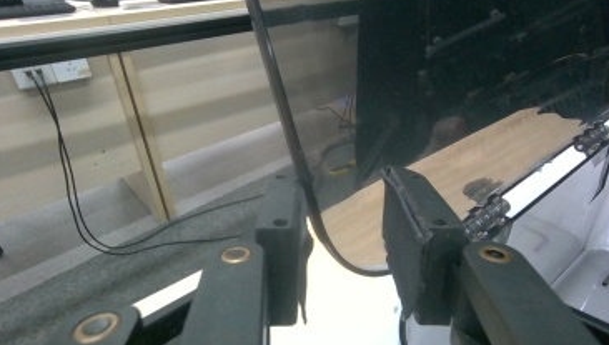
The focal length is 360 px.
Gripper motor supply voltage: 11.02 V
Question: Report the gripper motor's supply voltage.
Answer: The gripper motor's supply voltage is 11.02 V.

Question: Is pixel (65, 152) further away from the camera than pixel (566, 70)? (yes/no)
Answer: yes

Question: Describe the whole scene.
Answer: A dark gripper is open in front of a glossy, dark panel with a rounded corner. Behind it are pale wooden furniture, black cables hanging from a white socket, and a grey carpeted floor. A metal hinge and a white surface can be seen on the right.

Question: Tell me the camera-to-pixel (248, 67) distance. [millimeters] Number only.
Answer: 1365

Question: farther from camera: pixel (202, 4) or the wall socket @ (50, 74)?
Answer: pixel (202, 4)

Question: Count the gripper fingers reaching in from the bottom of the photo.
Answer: Two gripper fingers.

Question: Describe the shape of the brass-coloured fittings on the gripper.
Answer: They are round, like small rings.

